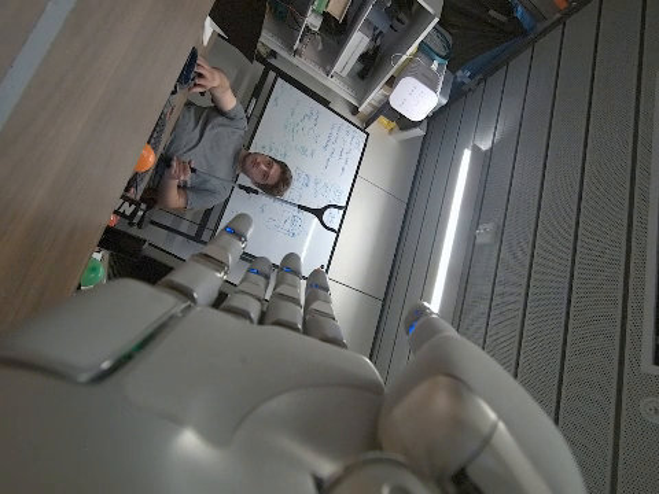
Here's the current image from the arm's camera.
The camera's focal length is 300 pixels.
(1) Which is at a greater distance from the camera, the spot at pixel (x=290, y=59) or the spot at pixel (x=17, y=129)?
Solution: the spot at pixel (x=290, y=59)
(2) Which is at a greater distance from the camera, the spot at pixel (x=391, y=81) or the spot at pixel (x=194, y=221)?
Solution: the spot at pixel (x=391, y=81)
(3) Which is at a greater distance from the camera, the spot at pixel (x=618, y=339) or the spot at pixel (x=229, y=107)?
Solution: the spot at pixel (x=229, y=107)
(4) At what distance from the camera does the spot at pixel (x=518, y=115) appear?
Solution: roughly 1.93 meters
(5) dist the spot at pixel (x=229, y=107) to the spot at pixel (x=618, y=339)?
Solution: roughly 1.88 meters
